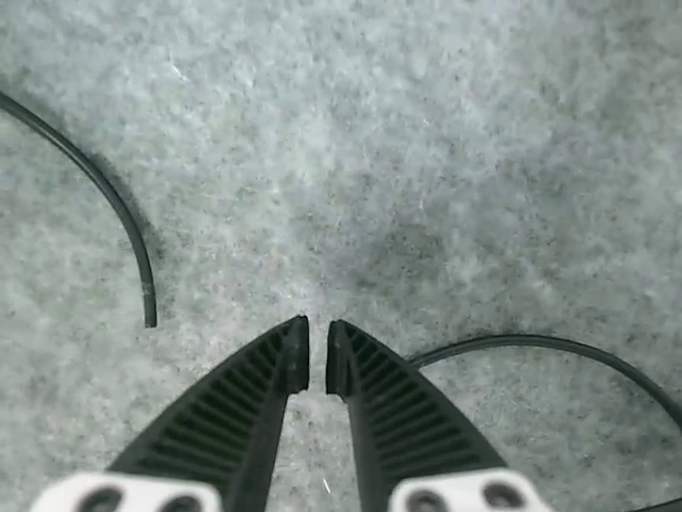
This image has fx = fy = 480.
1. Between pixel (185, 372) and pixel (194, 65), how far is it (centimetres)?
8.9 cm
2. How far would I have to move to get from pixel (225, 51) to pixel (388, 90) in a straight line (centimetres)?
4.6 cm
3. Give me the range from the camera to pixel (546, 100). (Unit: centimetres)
13.7 cm
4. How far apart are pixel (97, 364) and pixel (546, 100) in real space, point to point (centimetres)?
15.3 cm
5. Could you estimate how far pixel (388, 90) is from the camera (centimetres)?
13.6 cm
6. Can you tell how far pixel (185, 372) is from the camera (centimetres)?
14.7 cm
